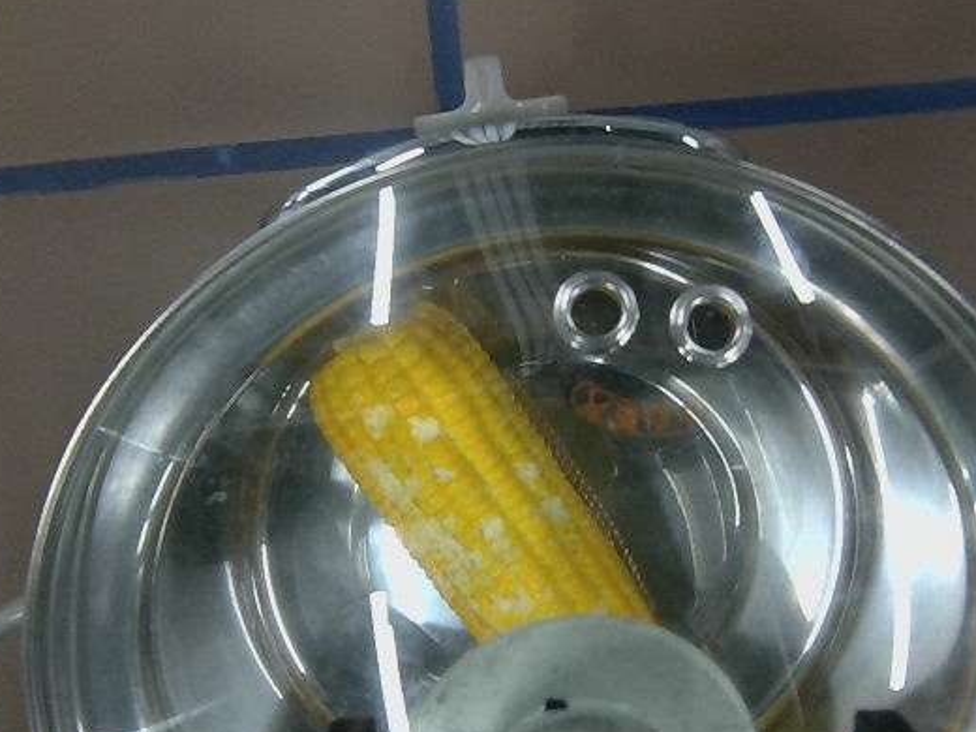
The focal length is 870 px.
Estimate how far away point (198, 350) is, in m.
0.188
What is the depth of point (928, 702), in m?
0.230
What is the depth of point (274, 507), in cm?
24.0
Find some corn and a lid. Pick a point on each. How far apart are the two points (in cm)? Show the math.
Corn: at (415, 408), depth ≈ 21.8 cm
Lid: at (582, 365), depth ≈ 26.2 cm
Offset across the image ≈ 4.5 cm
Depth offset = 26.2 - 21.8 = 4.4 cm
Total distance = sqrt(offset across the image^2 + depth offset^2) = sqrt(4.5^2 + 4.4^2) = 6.3 cm
